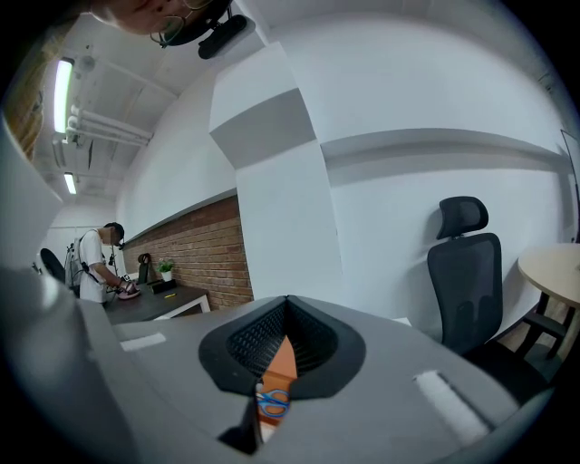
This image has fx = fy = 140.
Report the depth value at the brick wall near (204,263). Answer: 980 mm
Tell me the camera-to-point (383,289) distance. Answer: 565 mm
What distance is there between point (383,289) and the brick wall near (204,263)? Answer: 1235 mm
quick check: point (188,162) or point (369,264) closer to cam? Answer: Point (369,264)
